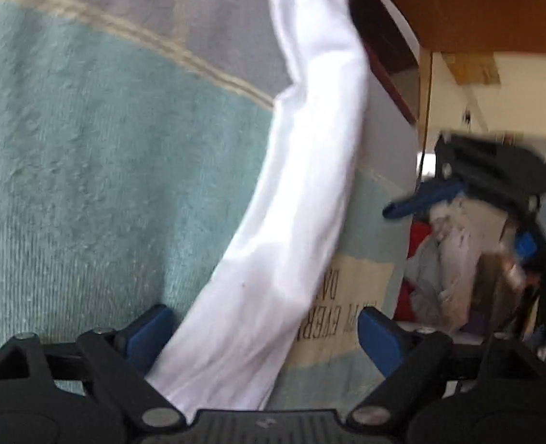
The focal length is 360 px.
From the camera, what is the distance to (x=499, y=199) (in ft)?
0.653

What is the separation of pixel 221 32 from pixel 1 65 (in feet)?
0.304

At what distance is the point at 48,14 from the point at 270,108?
0.355 feet

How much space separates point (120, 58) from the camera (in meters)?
0.108

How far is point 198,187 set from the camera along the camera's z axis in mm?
141

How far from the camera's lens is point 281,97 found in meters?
0.167

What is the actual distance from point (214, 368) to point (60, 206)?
82 mm

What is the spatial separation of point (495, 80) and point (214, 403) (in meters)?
2.422

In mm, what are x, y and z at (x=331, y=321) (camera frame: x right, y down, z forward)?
(40, 68, 235)

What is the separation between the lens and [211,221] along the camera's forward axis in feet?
0.486

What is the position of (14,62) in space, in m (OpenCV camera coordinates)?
(-0.078, -0.049, 0.080)

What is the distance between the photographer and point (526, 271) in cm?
20.0

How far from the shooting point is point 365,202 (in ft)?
0.813

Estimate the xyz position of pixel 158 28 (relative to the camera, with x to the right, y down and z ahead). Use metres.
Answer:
(-0.043, -0.074, 0.117)

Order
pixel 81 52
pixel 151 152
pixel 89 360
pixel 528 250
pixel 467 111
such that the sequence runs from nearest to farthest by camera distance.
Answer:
pixel 89 360
pixel 81 52
pixel 151 152
pixel 528 250
pixel 467 111

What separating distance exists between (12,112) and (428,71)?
1998mm

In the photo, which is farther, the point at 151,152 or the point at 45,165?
the point at 151,152

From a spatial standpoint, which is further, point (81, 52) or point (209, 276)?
point (209, 276)

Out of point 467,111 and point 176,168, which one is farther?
point 467,111

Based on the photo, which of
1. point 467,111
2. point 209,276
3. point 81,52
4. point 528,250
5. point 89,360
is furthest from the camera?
point 467,111

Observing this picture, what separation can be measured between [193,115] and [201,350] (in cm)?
9.1

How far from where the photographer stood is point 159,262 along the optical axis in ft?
0.432

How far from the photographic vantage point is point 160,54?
11.9 cm
